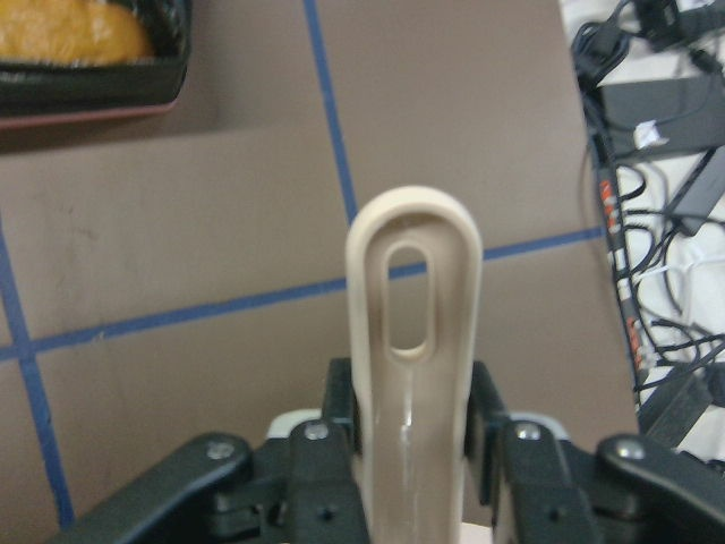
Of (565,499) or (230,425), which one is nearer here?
(565,499)

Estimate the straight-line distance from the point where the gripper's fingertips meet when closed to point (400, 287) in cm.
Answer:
28.2

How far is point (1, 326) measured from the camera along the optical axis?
34.4cm

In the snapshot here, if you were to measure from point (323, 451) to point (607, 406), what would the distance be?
487 mm

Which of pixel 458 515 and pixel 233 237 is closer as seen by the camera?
pixel 458 515

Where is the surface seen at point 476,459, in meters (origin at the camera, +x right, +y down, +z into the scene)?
(0.026, 0.047, 0.132)

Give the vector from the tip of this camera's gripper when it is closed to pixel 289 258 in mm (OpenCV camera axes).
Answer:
(-76, -47, 254)

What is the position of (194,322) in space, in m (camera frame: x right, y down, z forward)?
(-0.130, 0.038, 0.387)

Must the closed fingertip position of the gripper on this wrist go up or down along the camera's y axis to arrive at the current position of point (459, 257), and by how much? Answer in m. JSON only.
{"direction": "up", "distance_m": 0.042}

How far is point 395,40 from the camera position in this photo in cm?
45.5

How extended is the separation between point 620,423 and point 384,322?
0.465 metres

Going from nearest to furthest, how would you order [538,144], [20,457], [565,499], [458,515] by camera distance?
[565,499], [458,515], [20,457], [538,144]

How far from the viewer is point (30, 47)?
33.0cm

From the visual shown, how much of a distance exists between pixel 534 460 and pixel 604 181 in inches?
21.59

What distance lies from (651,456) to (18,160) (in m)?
0.398

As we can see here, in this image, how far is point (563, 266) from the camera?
1.652ft

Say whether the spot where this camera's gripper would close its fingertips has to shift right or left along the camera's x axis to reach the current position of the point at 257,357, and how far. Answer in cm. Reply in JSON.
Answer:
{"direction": "left", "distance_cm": 9.8}

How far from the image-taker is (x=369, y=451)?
14.2 cm

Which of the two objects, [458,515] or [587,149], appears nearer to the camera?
[458,515]

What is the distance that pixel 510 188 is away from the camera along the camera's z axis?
0.488m

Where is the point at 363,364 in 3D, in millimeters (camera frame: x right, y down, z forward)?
(-2, 24, 136)

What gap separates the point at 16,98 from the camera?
32.3cm

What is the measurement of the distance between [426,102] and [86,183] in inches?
10.89

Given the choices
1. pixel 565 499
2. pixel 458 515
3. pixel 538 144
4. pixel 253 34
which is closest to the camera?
pixel 565 499

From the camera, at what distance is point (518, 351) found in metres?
0.483

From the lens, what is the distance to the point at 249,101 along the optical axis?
411mm

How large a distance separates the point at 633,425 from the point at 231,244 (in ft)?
1.391
